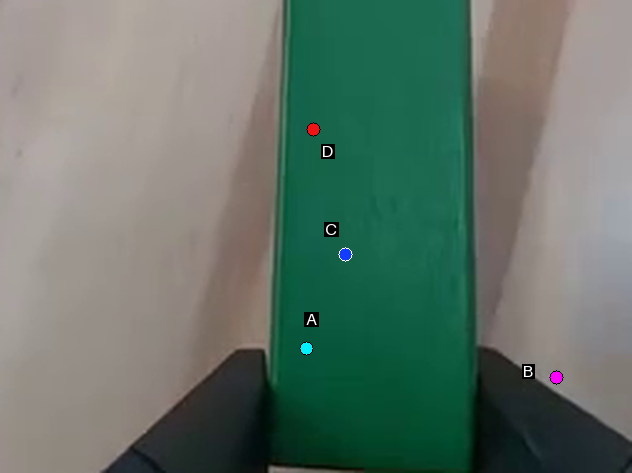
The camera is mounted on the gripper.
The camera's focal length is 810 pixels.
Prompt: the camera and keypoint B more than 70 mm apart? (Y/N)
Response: Y

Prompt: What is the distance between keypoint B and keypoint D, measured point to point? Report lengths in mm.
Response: Best guess: 63 mm.

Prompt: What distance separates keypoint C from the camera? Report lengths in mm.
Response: Maybe 90 mm.

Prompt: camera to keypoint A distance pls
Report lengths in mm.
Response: Roughly 89 mm.

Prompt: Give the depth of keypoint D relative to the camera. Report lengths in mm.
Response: It's about 93 mm away.

